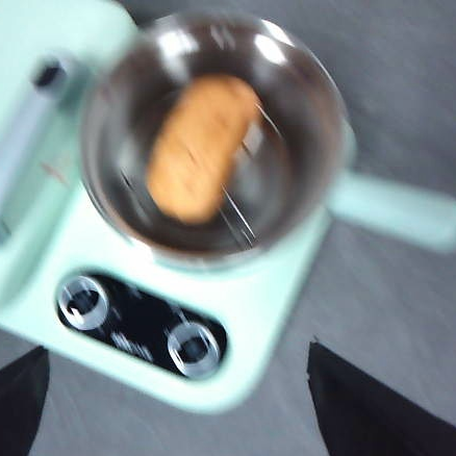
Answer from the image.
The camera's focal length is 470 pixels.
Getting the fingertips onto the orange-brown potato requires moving 15 mm right, 39 mm up and 174 mm forward.
